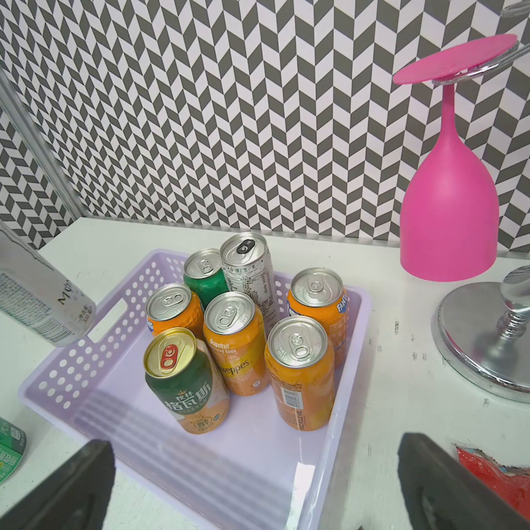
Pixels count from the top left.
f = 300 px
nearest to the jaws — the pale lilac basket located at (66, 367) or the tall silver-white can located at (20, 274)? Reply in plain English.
Go with the tall silver-white can.
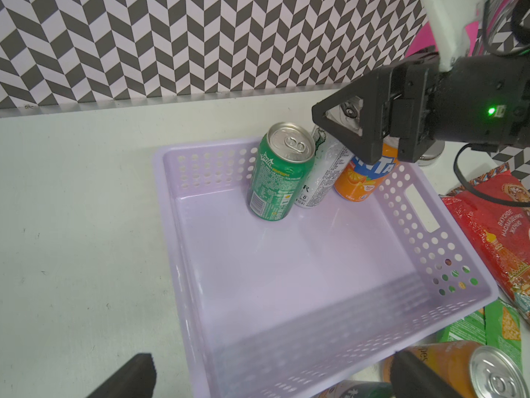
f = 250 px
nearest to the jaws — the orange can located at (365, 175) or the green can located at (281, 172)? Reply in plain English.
Go with the green can.
